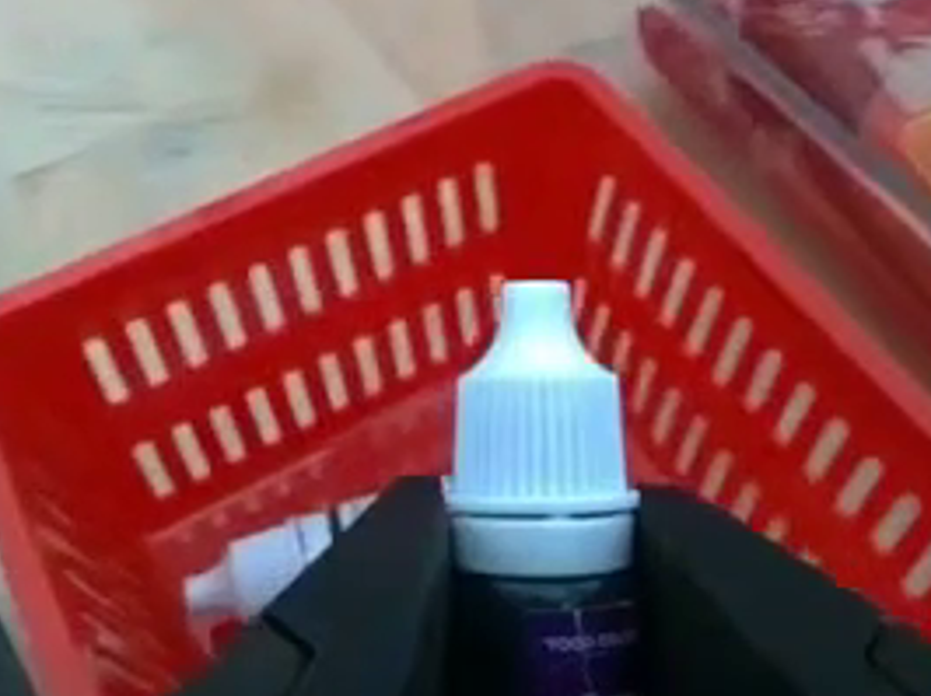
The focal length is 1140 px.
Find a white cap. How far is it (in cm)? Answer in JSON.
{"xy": [537, 393], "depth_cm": 9.7}
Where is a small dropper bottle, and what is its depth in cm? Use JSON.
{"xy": [544, 631], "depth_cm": 9.0}
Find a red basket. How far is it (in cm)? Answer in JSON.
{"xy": [194, 389], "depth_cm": 19.1}
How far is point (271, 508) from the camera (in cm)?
20.6
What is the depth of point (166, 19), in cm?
29.5
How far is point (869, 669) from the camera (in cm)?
6.7
